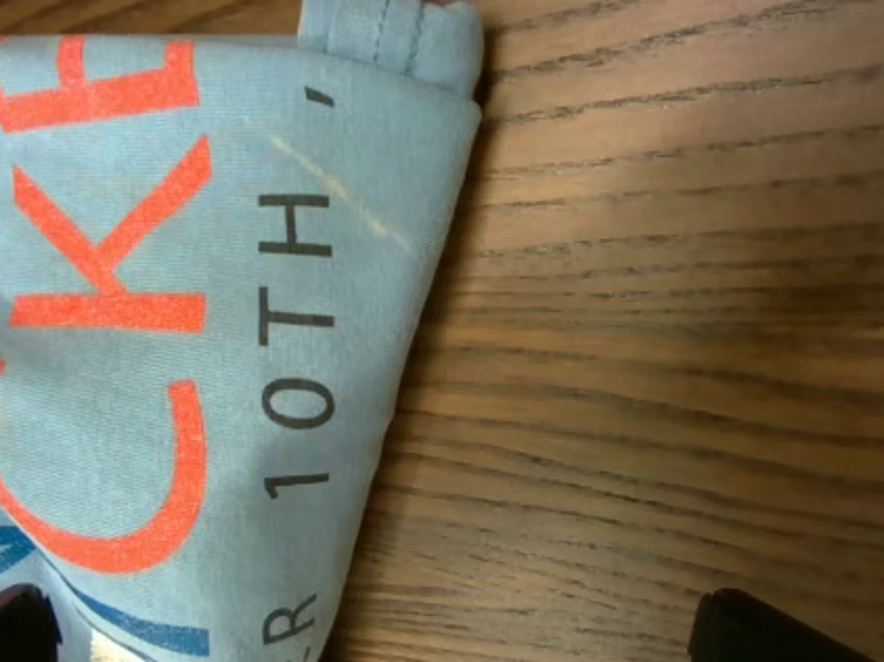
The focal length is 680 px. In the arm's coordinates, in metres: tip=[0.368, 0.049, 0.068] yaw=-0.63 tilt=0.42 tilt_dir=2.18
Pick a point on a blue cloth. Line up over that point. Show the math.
Blue cloth: at (74, 241)
Going straight down, the gripper lands at: (501, 430)
Offset right in the image ~ -0.099 m
Offset up in the image ~ 0.043 m
Image right, in the arm's axes = (cos(yaw), sin(yaw)) = (cos(-0.63), sin(-0.63)) = (0.808, -0.589)
Image up, in the arm's axes = (-sin(yaw), cos(yaw)) = (0.589, 0.808)
Move = offset right * image right + offset up * image up = -0.099 * (0.808, -0.589) + 0.043 * (0.589, 0.808) = (-0.055, 0.093) m
Target = tip + move = (0.368, 0.049) + (-0.055, 0.093) = (0.313, 0.142) m
Length of the move = sqrt((-0.055)**2 + 0.093**2) = 0.108 m
Lined up before moving (within 0.02 m)? 0.108 >= 0.02, so no
